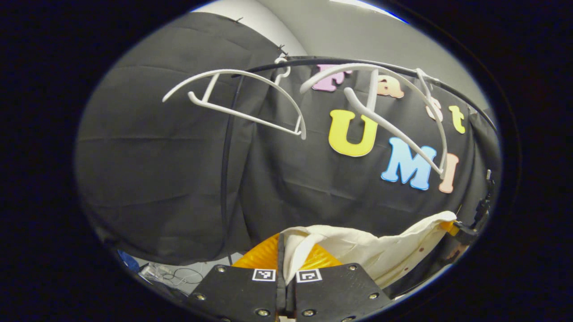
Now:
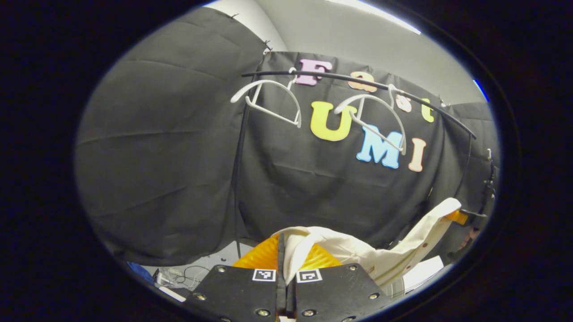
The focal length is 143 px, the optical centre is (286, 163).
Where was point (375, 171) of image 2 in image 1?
[402, 194]
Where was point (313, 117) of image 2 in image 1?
[331, 128]
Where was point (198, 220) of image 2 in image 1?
[199, 229]
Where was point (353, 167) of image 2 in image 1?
[376, 188]
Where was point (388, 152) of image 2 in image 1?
[418, 171]
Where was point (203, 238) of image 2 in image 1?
[202, 246]
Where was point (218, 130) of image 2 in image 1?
[225, 139]
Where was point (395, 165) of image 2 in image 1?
[425, 187]
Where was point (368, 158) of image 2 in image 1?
[394, 178]
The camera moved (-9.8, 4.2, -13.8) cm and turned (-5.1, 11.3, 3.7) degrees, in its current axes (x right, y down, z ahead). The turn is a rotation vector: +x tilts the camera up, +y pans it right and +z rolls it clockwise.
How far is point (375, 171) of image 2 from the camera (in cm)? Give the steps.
In image 1: (402, 194)
Lens distortion: too large to triangulate
Depth by eye ≈ 92.8 cm
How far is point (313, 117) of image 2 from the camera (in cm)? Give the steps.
In image 1: (331, 128)
Lens distortion: too large to triangulate
Depth by eye ≈ 100.3 cm
